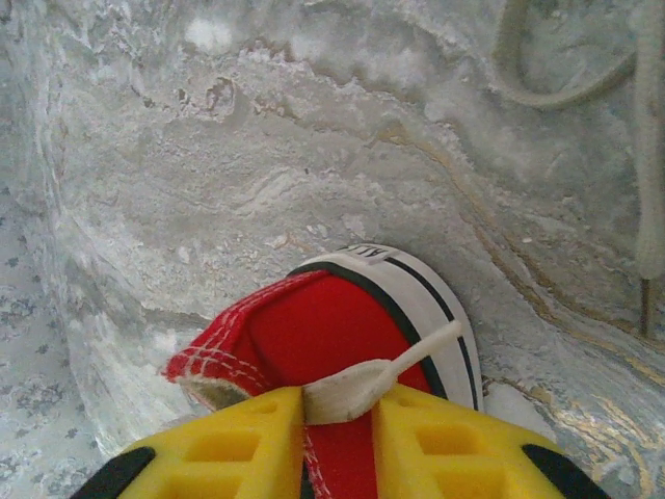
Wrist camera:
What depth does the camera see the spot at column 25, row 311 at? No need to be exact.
505 mm.
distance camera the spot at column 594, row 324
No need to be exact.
99 mm.
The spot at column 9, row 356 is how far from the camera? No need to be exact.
488 mm.
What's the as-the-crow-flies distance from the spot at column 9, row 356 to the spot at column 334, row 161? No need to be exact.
549 mm.
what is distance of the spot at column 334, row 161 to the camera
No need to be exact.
140 mm.
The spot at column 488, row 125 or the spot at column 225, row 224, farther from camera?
The spot at column 225, row 224.
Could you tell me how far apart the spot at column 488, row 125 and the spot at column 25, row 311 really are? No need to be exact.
596 mm.
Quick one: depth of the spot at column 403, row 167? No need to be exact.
123 mm.
